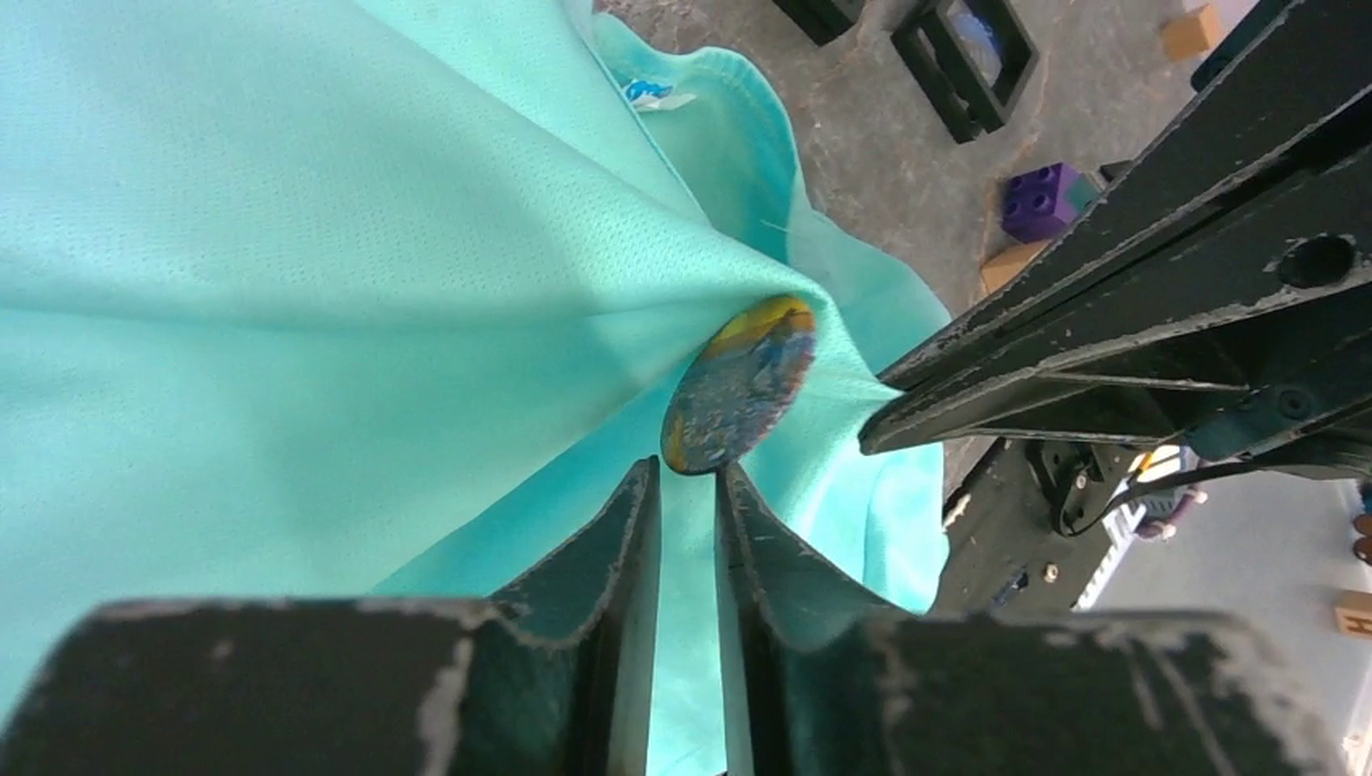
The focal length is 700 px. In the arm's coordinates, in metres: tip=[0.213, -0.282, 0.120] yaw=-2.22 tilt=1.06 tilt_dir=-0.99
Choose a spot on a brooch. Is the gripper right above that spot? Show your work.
Brooch: at (741, 385)
Where the gripper would land: (688, 477)
Error right in the image ≈ 0.005 m
Error up in the image ≈ 0.019 m
Image right, in the arm's axes = (cos(yaw), sin(yaw)) = (cos(-2.22), sin(-2.22)) = (-0.605, -0.797)
Image up, in the arm's axes = (-sin(yaw), cos(yaw)) = (0.797, -0.605)
Move = error right × image right + error up × image up = 0.005 × (-0.605, -0.797) + 0.019 × (0.797, -0.605) = (0.012, -0.015) m
Goal = tip + move = (0.213, -0.282) + (0.012, -0.015) = (0.225, -0.297) m
Distance to move = √(0.012² + (-0.015)²) = 0.019 m
Lined up (within 0.02 m)? 0.019 < 0.02, so yes
